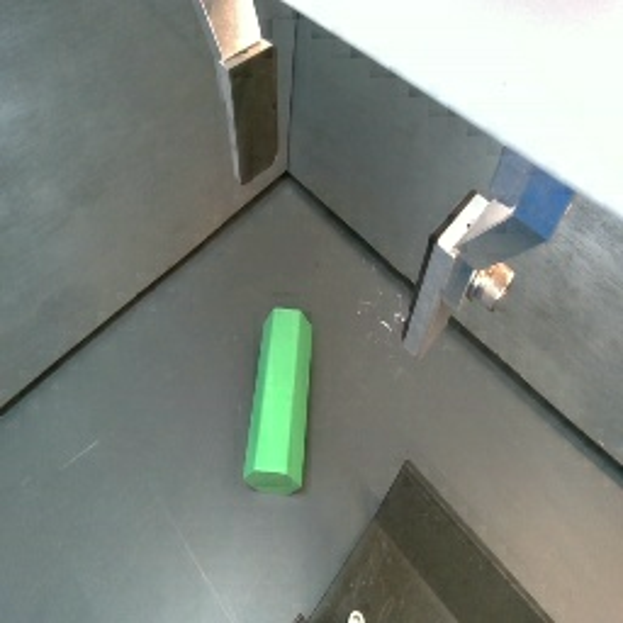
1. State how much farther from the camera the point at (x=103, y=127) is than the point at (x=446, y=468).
Just about 1.7 inches.
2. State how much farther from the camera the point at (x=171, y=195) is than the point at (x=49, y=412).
Just about 2.1 inches.
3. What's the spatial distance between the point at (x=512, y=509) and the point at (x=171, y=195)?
Roughly 13.6 inches.
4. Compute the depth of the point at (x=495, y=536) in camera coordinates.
Around 10.3 inches.
